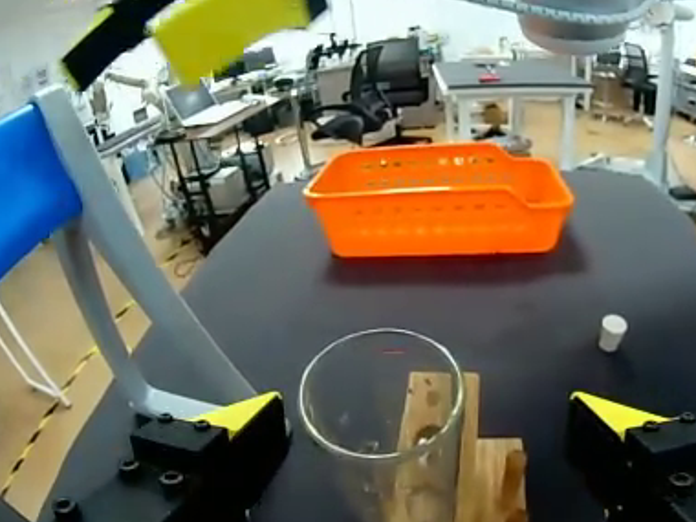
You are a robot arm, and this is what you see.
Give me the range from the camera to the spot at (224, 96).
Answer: ~499 cm
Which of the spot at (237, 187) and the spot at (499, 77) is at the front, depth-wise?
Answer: the spot at (499, 77)
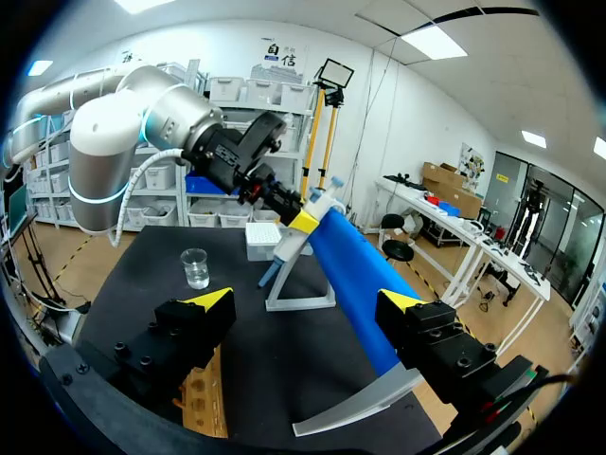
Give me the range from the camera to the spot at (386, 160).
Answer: ~264 cm
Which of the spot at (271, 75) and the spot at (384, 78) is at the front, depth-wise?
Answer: the spot at (271, 75)
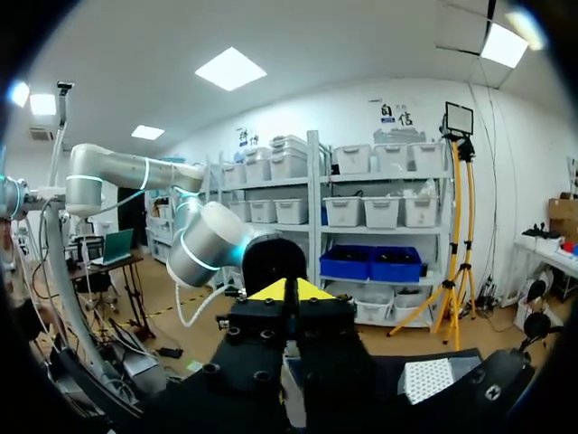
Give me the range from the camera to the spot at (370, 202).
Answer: ~131 cm
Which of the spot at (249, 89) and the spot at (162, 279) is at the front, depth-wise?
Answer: the spot at (249, 89)
